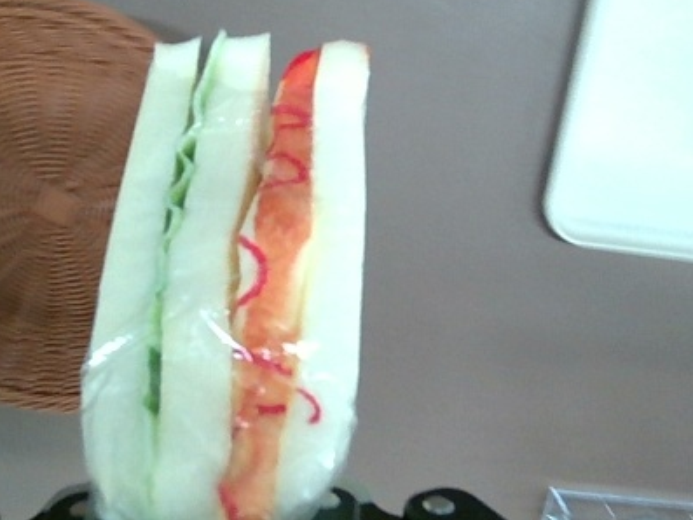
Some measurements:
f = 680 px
How far is the spot at (456,273) from where the picture was taken? Answer in a sentence.

The spot at (456,273) has a depth from the camera of 0.532 m.

camera to the sandwich @ (233,320) distance pls
Answer in a sentence.

From where the picture was taken, the sandwich @ (233,320) is about 0.109 m away.

Which of the two, the spot at (65,438) or the spot at (199,191), is further from the camera? Answer in a sentence.

When the spot at (65,438) and the spot at (199,191) are compared by camera distance, the farther is the spot at (65,438).

From where this photo was taken, how far away is the spot at (20,227)? Answer in a sentence.

The camera is separated from the spot at (20,227) by 0.488 m.

How far is the spot at (227,503) from me, looking through this camera? Answer in a sentence.

In this image, the depth of the spot at (227,503) is roughly 0.103 m.

